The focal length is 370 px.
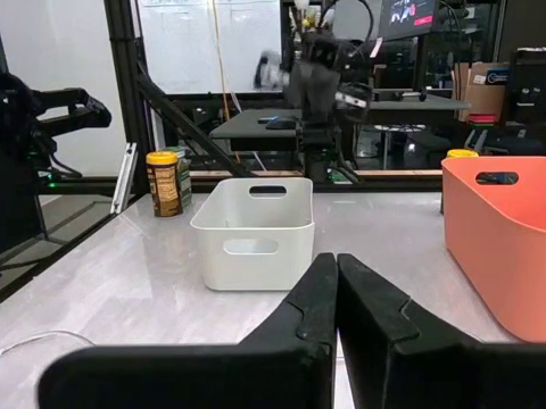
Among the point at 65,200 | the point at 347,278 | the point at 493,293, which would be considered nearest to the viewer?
the point at 347,278

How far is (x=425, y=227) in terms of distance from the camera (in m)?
0.597

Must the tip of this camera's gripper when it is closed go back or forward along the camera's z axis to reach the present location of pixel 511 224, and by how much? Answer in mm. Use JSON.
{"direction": "forward", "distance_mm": 195}

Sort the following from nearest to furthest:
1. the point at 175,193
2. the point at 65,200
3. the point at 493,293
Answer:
1. the point at 493,293
2. the point at 175,193
3. the point at 65,200

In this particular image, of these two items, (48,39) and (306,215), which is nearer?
(306,215)

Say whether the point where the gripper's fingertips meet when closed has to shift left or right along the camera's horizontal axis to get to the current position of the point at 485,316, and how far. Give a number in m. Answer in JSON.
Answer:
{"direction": "right", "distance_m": 0.206}

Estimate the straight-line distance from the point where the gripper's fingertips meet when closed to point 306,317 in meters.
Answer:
0.043

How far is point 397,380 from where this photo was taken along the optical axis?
0.055m

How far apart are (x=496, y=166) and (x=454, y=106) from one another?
68.7 cm

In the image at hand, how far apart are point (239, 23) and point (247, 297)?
7.877ft

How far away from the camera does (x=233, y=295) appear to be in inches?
16.94

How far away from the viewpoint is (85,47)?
247.9 cm

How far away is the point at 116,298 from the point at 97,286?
44 mm

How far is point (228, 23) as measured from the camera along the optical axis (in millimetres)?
2445

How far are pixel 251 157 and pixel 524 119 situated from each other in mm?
1522

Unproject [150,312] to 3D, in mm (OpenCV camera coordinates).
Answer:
(-131, 117, 407)

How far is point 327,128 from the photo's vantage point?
0.705 m

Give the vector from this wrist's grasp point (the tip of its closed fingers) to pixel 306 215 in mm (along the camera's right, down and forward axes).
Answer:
(32, -3, 430)

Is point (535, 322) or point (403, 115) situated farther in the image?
point (403, 115)

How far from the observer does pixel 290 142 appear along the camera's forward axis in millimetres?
1020

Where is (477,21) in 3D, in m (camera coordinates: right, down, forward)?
(1.243, -1.119, 2.147)

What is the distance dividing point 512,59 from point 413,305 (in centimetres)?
207.2

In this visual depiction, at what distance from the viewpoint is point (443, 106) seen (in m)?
1.093

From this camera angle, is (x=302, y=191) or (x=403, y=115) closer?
(x=302, y=191)

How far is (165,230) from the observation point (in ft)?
2.044

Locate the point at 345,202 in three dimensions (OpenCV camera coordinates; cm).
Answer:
(14.5, -0.3, 72.5)

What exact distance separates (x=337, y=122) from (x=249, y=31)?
6.990 feet
